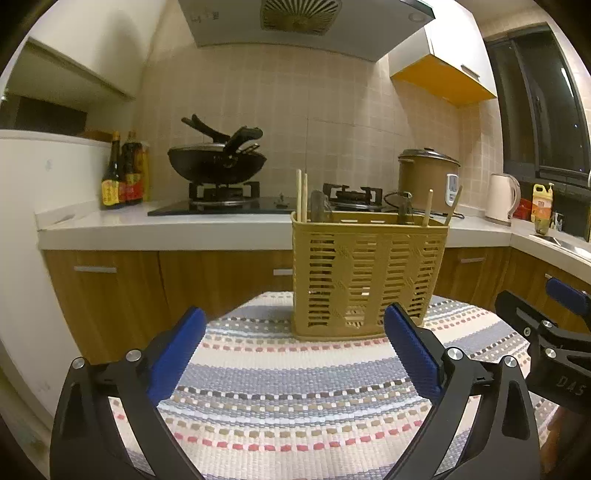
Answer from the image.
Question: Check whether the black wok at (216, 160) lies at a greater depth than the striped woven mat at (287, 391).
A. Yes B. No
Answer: A

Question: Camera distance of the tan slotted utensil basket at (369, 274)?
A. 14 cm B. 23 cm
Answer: B

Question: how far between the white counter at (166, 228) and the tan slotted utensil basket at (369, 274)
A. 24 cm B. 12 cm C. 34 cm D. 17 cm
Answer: C

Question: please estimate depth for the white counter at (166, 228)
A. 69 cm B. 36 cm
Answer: B

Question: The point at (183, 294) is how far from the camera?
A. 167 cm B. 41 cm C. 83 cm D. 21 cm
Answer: B

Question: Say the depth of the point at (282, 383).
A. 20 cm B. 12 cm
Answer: A

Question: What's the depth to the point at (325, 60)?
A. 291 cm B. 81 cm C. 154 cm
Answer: B

